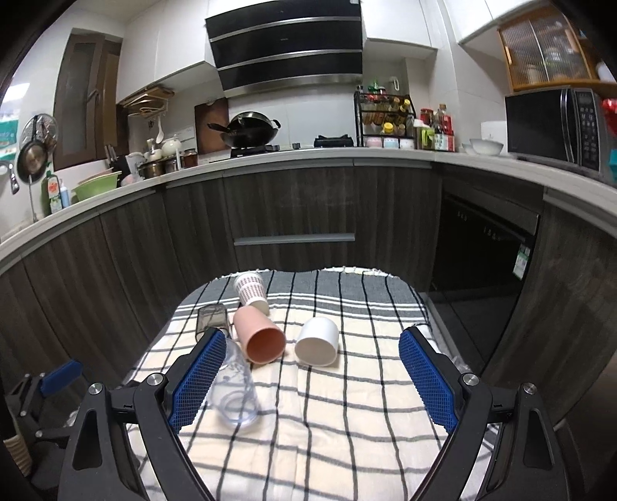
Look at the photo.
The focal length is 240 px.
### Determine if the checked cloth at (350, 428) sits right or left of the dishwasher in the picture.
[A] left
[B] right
A

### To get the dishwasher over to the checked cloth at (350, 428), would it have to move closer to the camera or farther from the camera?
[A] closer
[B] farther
A

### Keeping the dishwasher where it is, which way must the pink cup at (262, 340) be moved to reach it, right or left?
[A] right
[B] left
A

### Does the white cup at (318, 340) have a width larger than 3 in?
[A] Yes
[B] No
B

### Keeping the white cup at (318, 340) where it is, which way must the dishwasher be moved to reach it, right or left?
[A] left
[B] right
A

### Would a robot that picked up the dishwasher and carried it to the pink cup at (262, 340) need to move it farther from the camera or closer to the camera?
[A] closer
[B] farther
A

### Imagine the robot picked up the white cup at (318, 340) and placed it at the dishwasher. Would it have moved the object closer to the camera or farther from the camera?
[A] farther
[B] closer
A

